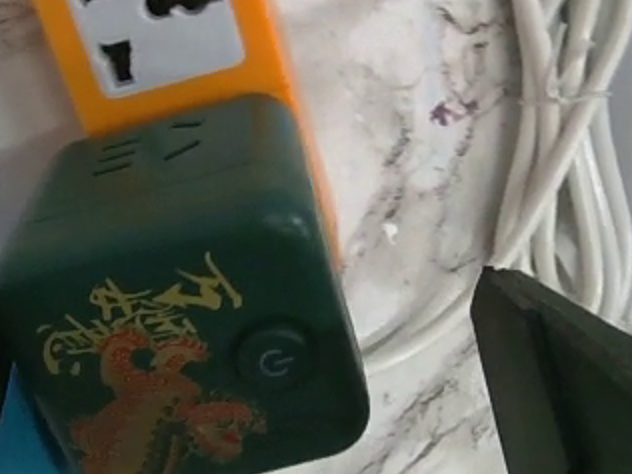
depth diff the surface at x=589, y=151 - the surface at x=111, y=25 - 127 mm.
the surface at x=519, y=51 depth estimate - 305 mm.
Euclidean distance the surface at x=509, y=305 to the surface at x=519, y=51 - 193 mm.
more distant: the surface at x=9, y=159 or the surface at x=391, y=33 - The surface at x=391, y=33.
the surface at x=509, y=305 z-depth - 137 mm.
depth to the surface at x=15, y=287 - 126 mm.
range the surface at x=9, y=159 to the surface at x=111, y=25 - 48 mm.
